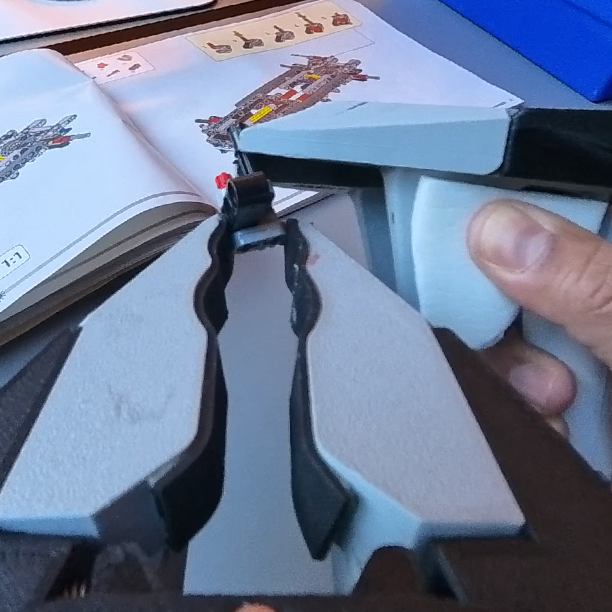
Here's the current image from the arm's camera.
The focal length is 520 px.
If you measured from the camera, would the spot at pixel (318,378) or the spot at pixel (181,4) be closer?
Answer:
The spot at pixel (318,378)
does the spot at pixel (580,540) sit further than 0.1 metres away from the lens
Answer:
No
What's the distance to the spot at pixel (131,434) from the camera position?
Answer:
0.07 metres
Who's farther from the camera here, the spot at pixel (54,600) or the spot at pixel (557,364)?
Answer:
The spot at pixel (557,364)
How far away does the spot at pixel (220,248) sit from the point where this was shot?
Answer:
0.12 metres
